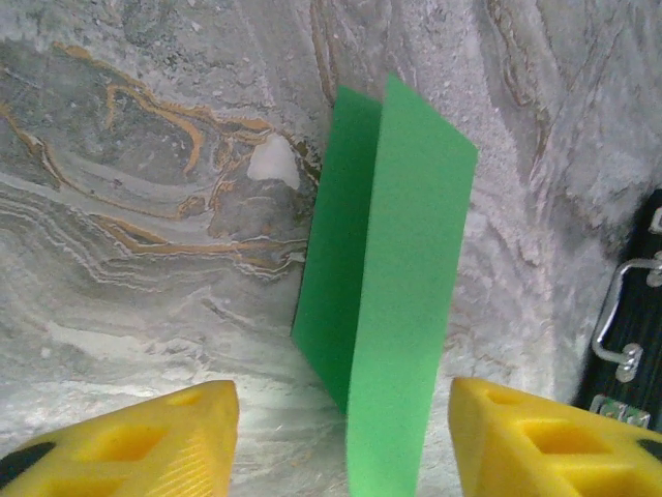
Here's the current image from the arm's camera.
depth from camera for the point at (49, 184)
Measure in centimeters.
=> 10.4 centimeters.
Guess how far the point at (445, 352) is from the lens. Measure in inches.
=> 9.3 inches.
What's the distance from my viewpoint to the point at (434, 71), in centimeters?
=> 18.8 centimeters.
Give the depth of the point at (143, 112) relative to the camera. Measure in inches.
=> 4.5 inches.
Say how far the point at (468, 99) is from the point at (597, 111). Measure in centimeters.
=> 17.2 centimeters.
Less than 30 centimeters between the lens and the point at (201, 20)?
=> Yes.
